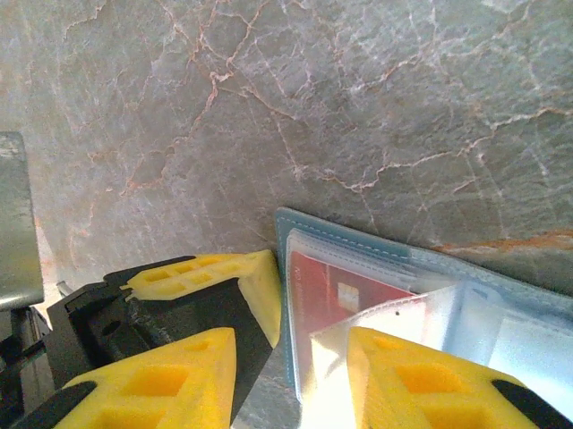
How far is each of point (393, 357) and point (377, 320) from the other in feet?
0.160

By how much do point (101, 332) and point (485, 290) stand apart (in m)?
0.118

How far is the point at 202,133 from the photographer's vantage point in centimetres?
16.4

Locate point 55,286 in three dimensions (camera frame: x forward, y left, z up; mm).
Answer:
(582, 393, -126)

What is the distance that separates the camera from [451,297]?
10.4cm

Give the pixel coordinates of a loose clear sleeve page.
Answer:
(385, 326)

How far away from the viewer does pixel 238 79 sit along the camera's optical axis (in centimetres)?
13.6

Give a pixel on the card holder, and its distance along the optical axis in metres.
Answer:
(358, 234), 0.123 metres

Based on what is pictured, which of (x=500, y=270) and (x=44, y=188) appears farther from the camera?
(x=44, y=188)

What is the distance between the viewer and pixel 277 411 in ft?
0.732

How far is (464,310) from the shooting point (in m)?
0.102

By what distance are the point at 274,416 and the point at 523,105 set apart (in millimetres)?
228

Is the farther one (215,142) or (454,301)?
(215,142)

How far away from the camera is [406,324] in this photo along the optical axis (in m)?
0.114

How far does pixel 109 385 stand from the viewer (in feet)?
0.207

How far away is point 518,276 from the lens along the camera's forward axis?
3.76 inches

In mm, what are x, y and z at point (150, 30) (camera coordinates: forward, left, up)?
(161, 65, 84)

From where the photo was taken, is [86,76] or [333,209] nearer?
[333,209]

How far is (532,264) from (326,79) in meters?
0.080

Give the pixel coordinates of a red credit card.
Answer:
[349,290]
